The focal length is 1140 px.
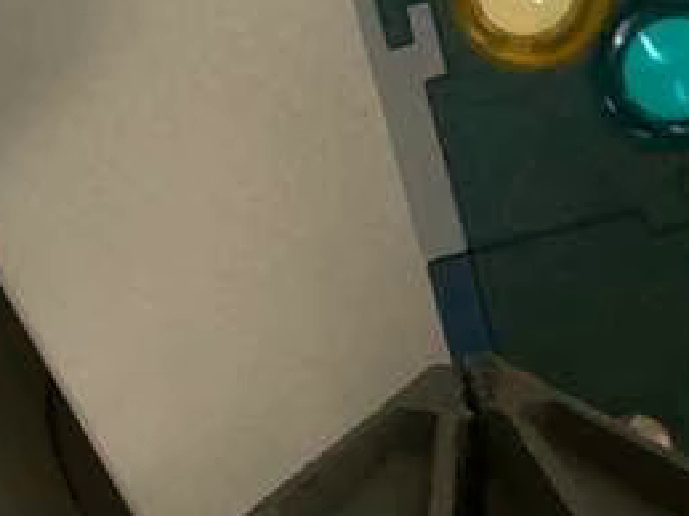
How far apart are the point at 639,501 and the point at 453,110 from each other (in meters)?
0.149

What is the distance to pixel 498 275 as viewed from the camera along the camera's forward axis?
0.774ft

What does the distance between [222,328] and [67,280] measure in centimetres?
5.1

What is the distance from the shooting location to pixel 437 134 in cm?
23.7

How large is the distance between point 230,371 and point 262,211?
5.0 centimetres

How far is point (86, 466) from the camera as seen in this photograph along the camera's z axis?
0.563 meters

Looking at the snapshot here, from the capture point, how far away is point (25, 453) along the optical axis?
0.553 m

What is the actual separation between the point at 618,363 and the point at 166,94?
0.554 ft

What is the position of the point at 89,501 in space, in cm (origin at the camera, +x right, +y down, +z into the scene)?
(-12.1, 11.6, 55.8)

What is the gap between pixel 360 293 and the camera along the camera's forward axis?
1.096ft

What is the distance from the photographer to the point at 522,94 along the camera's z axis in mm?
231

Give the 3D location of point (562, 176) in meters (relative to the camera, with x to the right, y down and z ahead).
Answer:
(0.045, -0.017, 0.231)

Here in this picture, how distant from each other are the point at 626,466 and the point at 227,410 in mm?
254

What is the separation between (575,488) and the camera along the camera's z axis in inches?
3.84

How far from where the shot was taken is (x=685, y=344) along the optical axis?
0.229 metres

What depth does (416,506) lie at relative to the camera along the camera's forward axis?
0.096m

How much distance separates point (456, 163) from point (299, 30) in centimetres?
11.0

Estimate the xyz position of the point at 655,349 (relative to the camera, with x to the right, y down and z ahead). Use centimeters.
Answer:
(6.4, 1.9, 23.0)
